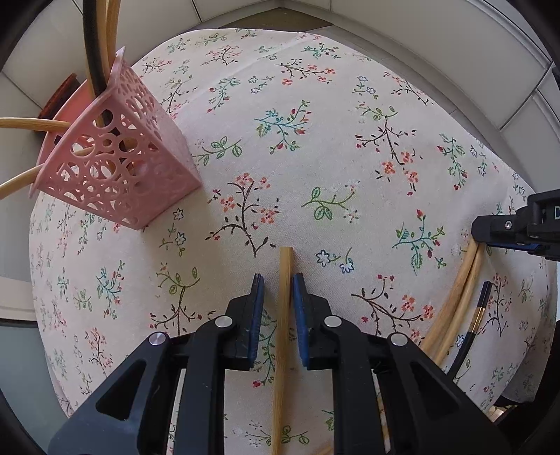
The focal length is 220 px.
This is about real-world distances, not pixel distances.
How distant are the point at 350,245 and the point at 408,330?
6.9cm

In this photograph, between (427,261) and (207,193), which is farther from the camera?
(207,193)

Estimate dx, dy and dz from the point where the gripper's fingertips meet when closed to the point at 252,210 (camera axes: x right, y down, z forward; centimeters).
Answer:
(-1.7, -4.6, 0.8)

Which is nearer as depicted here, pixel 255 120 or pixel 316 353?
pixel 316 353

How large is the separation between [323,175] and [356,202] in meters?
0.028

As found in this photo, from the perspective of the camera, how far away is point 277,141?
14.9 cm

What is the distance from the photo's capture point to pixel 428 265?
115mm

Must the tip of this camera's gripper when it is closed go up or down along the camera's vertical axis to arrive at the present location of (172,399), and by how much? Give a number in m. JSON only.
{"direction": "down", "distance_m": 0.028}

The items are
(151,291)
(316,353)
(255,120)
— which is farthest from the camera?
(255,120)

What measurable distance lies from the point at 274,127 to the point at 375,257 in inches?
4.63

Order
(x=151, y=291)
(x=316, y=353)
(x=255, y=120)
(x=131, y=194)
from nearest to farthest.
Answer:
(x=316, y=353), (x=131, y=194), (x=151, y=291), (x=255, y=120)

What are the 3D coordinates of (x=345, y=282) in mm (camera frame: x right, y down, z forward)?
(39, 32, 121)

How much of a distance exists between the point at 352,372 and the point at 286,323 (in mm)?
68

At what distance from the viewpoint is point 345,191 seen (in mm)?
134

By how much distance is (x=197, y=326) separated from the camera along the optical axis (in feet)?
0.408

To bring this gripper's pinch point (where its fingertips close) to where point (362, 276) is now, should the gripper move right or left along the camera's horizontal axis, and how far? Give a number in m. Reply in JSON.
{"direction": "right", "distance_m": 0.050}

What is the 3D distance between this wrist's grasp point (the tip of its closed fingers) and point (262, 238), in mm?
30

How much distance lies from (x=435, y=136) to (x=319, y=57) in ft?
0.466

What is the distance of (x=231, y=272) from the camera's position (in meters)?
0.131

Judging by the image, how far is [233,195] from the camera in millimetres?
143

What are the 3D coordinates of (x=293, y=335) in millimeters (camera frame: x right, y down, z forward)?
(8, 64, 117)

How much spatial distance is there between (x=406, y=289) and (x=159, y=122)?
0.186 meters

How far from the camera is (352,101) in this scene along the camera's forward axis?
15.2 centimetres

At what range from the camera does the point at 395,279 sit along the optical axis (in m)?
0.117

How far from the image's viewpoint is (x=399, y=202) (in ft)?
0.419

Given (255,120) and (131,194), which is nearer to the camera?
(131,194)

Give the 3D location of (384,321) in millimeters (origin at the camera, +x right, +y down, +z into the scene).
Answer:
(63, 57, 112)
